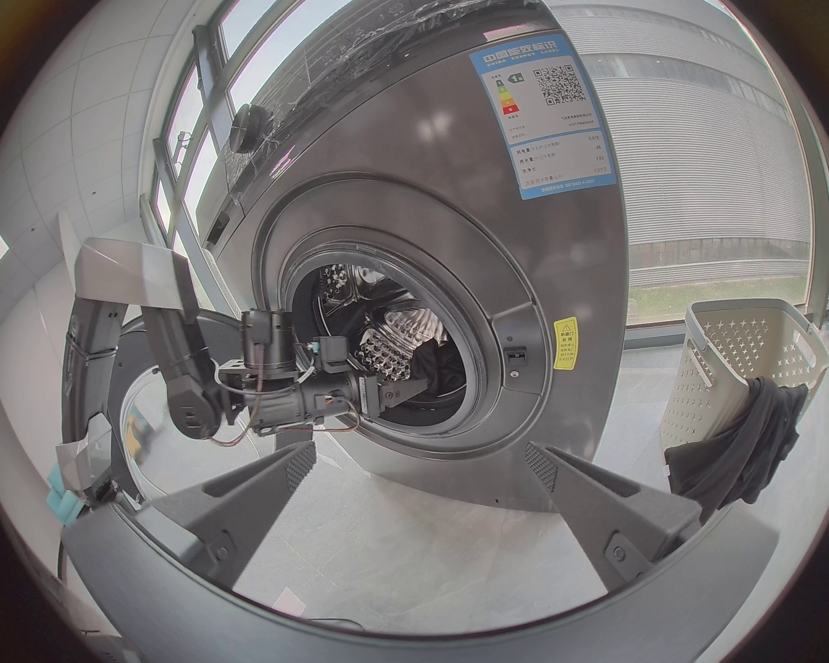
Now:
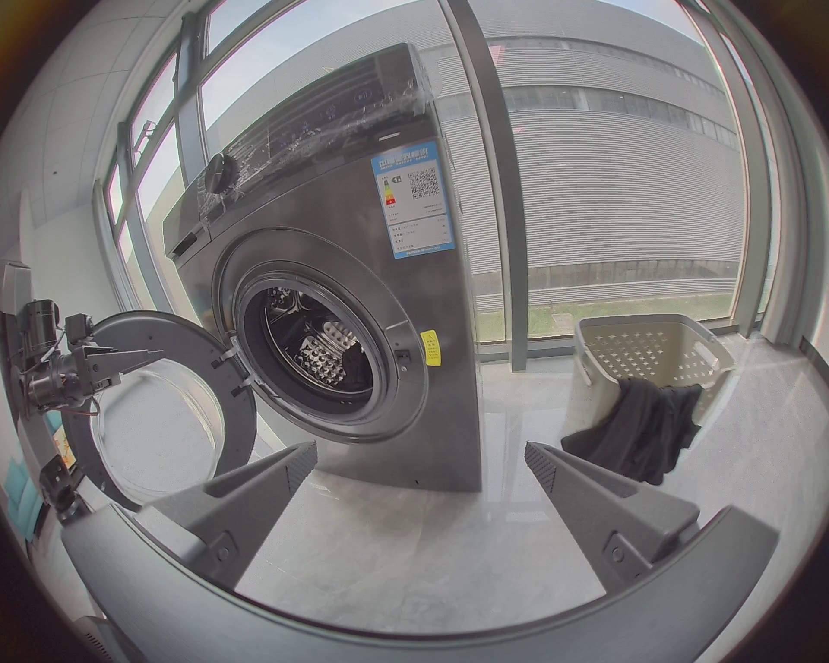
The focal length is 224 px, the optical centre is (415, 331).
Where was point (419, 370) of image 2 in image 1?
[539, 376]
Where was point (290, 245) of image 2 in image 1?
[347, 200]
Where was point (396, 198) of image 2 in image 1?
[519, 104]
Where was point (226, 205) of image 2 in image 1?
[257, 165]
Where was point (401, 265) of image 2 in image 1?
[531, 210]
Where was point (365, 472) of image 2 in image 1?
[434, 486]
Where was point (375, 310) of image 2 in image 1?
[481, 286]
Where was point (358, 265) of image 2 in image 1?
[457, 215]
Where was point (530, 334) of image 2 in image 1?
hidden
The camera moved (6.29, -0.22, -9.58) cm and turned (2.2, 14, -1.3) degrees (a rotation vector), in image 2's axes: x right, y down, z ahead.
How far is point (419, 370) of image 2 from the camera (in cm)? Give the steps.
In image 1: (539, 376)
Lens distortion: too large to triangulate
Depth ≈ 32.6 cm
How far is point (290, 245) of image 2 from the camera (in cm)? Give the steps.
In image 1: (347, 200)
Lens distortion: too large to triangulate
Depth ≈ 26.7 cm
